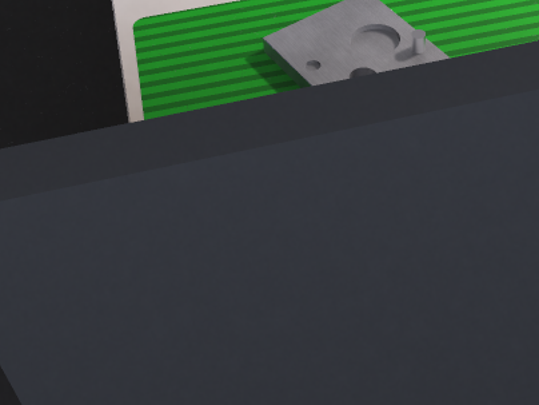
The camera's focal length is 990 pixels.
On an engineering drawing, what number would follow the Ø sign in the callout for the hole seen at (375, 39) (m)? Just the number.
0.050
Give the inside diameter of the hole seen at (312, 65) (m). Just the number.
0.016
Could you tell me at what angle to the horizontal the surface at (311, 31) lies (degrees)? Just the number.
0
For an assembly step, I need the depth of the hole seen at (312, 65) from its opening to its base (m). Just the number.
0.004
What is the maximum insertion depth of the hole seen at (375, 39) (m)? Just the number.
0.007
